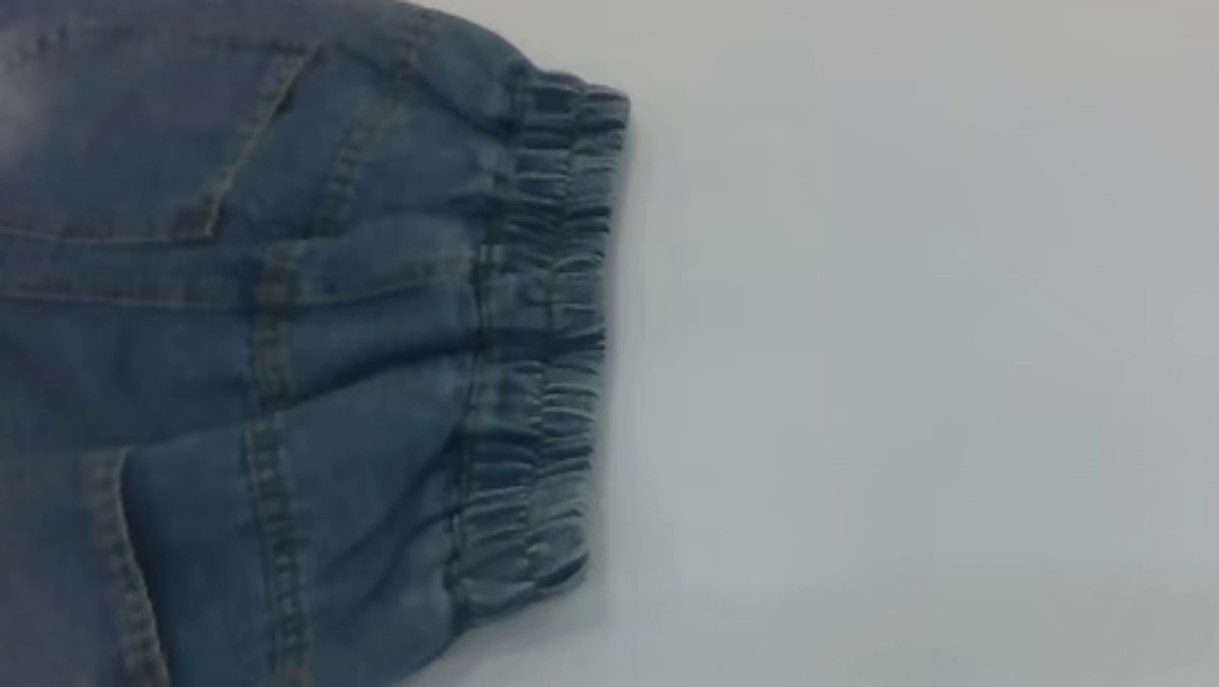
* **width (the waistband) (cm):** 4.1
